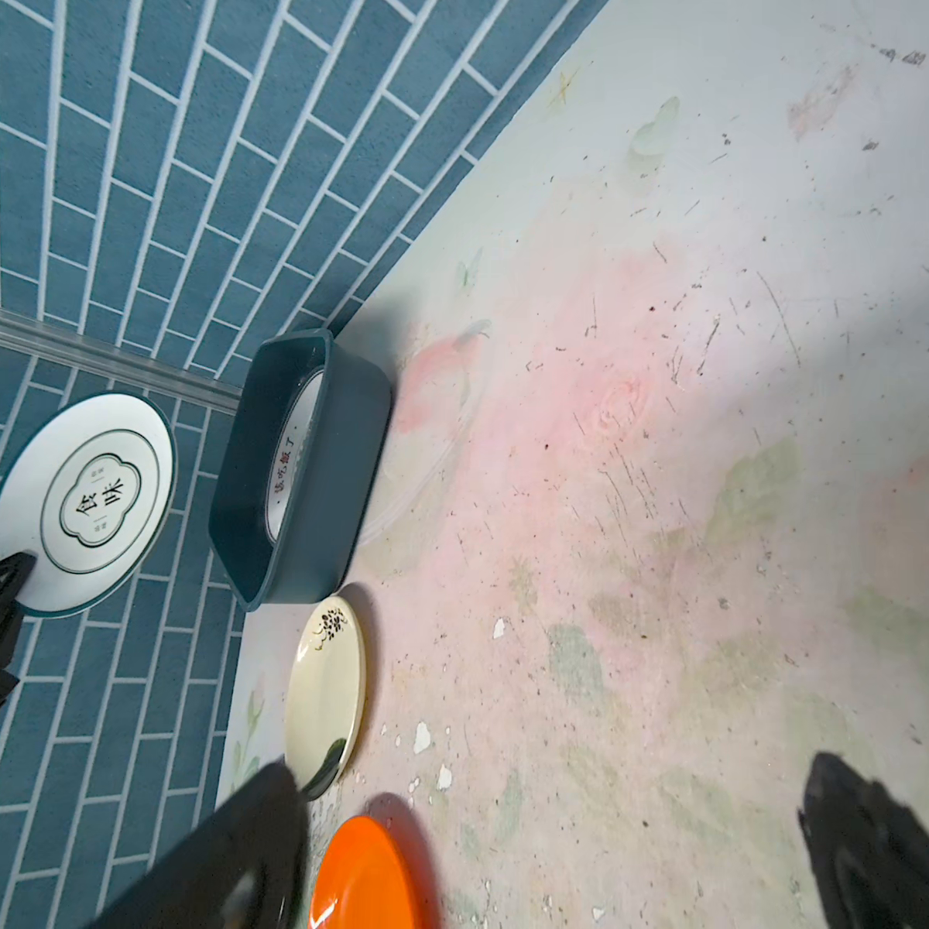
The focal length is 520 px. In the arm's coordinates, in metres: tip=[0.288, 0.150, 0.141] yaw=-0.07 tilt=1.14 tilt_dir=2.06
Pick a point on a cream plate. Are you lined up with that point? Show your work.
Cream plate: pixel (324, 694)
Spot straight below the gripper: (831, 758)
Gap right in the image ~ -0.423 m
Gap up in the image ~ 0.037 m
Image right, in the arm's axes = (cos(yaw), sin(yaw)) = (cos(-0.07), sin(-0.07)) = (0.998, -0.070)
Image up, in the arm's axes = (-sin(yaw), cos(yaw)) = (0.070, 0.998)
Move = gap right * image right + gap up * image up = -0.423 * (0.998, -0.070) + 0.037 * (0.070, 0.998) = (-0.420, 0.067) m
Goal = tip + move = (0.288, 0.150) + (-0.420, 0.067) = (-0.132, 0.217) m
Length of the move = sqrt((-0.420)**2 + 0.067**2) = 0.425 m
Lined up (within 0.02 m)? 0.425 >= 0.02, so no
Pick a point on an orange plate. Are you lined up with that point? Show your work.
Orange plate: pixel (361, 895)
Spot straight below the gripper: (831, 758)
Gap right in the image ~ -0.316 m
Gap up in the image ~ -0.086 m
Image right, in the arm's axes = (cos(yaw), sin(yaw)) = (cos(-0.07), sin(-0.07)) = (0.998, -0.070)
Image up, in the arm's axes = (-sin(yaw), cos(yaw)) = (0.070, 0.998)
Move = gap right * image right + gap up * image up = -0.316 * (0.998, -0.070) + (-0.086) * (0.070, 0.998) = (-0.321, -0.064) m
Goal = tip + move = (0.288, 0.150) + (-0.321, -0.064) = (-0.033, 0.086) m
Length of the move = sqrt((-0.321)**2 + (-0.064)**2) = 0.327 m
Lined up (within 0.02 m)? 0.327 >= 0.02, so no
